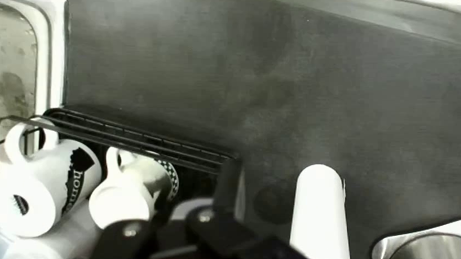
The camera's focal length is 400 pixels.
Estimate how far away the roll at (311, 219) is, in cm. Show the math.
Actual size ≈ 6.2 cm
Opposite edges: (291, 221), (345, 216)
Apparent size = √((345 − 291)² + (221 − 216)²) = 54 px
Depth = focal length × actual size ÷ apparent size = 400 × 6.2 ÷ 54 = 45.9 cm
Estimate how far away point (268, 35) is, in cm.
52.5
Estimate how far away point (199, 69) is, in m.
0.55
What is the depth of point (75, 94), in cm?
58.1
